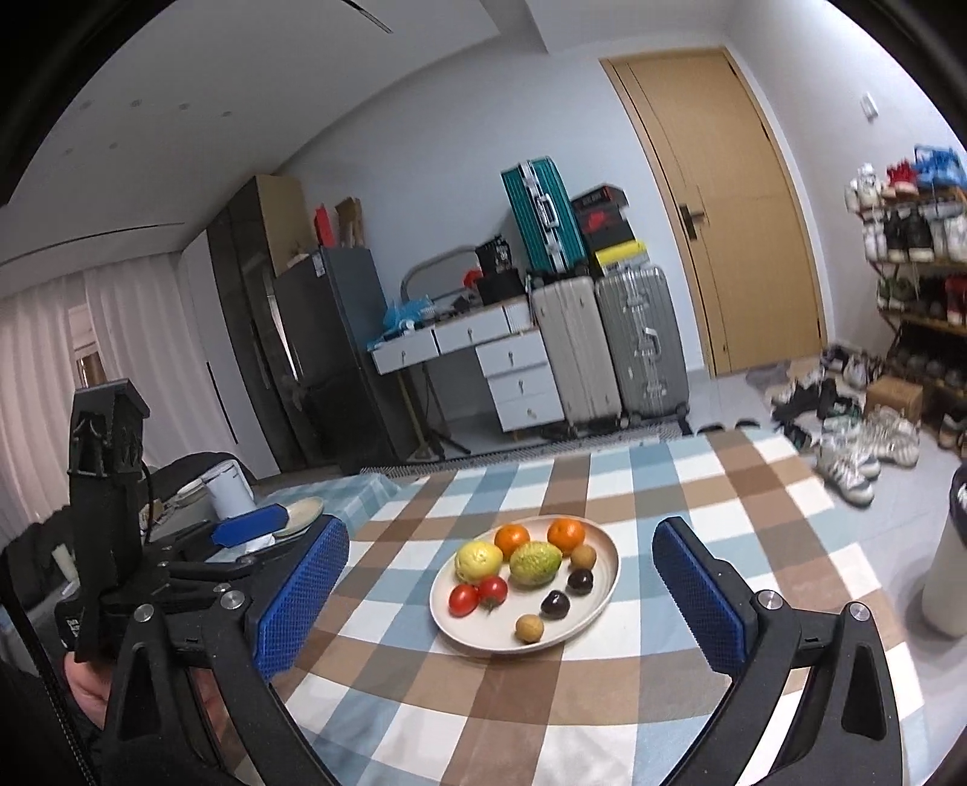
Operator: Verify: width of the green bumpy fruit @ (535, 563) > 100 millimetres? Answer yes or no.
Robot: no
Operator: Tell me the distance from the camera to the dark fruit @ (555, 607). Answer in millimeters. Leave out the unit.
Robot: 299
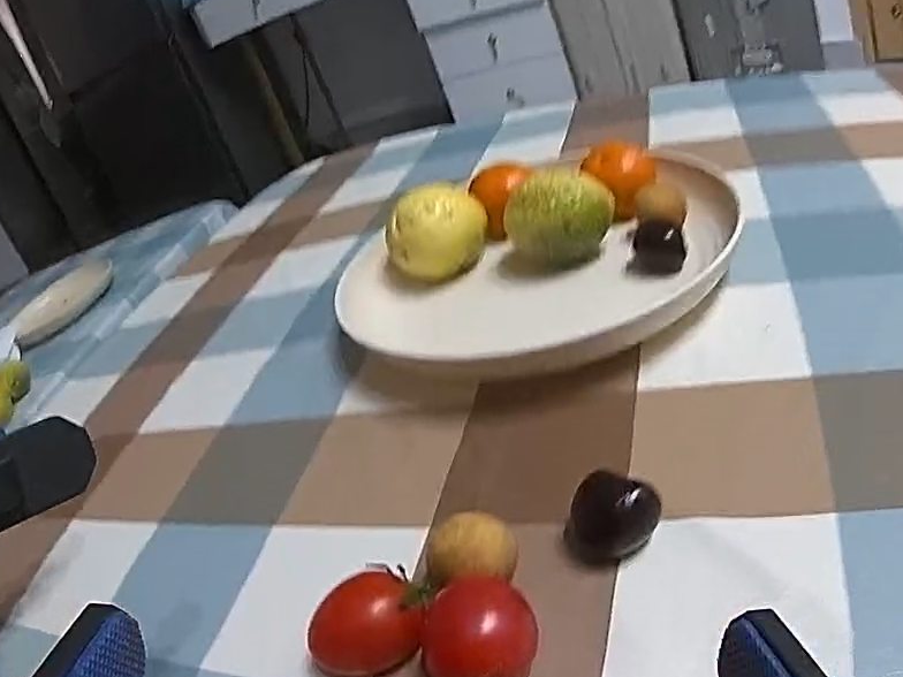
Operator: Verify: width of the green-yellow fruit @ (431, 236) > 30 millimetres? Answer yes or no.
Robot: yes
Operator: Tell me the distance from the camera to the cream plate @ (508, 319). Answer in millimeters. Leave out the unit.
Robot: 315
